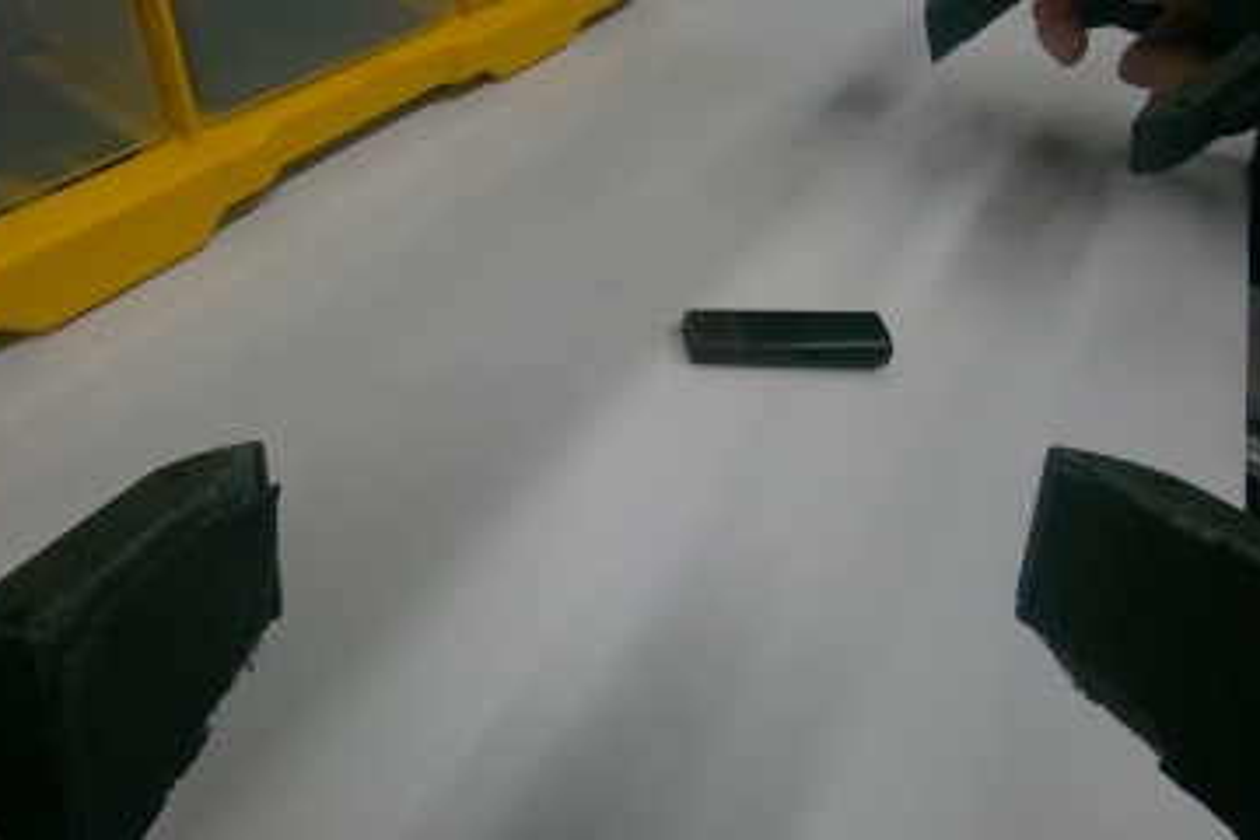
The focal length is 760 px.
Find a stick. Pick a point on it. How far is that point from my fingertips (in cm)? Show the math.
Where the fingertips would meet: pixel (645, 470), depth ≈ 11.4 cm
Stick: pixel (785, 334), depth ≈ 22.0 cm
Ahead = object depth − fingertip depth = 22.0 − 11.4 = 10.6 cm
Right of the fingertips ≈ 5.0 cm
Down from the fingertips ≈ -3.3 cm
Straight-line distance = √(ahead² + right² + down²) = √(10.6² + 5.0² + (-3.3)²) = 12.2 cm
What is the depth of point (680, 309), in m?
0.235
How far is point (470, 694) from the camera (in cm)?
15.4
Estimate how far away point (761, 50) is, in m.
0.355
